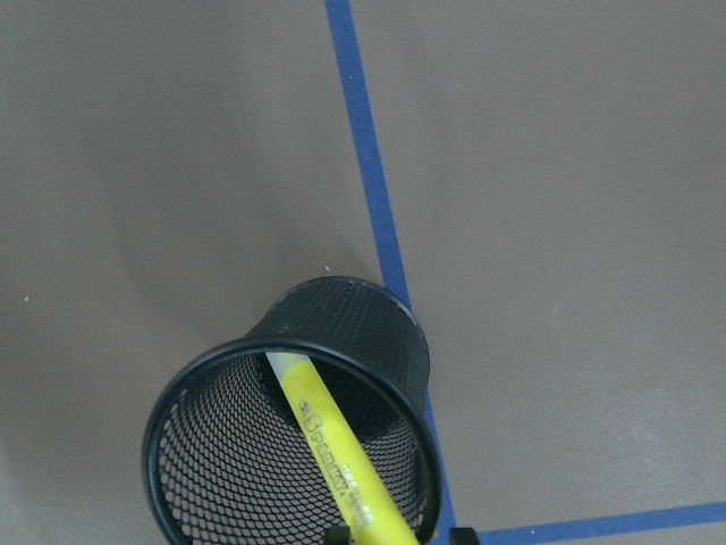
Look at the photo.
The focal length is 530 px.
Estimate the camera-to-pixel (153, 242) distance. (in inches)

9.7

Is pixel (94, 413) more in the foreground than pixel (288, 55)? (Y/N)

N.

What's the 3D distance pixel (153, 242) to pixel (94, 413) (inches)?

3.9

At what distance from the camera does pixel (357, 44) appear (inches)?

8.6

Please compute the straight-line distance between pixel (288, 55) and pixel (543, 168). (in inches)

4.6

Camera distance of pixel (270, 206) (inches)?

9.3

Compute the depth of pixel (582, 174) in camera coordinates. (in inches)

8.6

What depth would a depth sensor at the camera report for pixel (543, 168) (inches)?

8.7

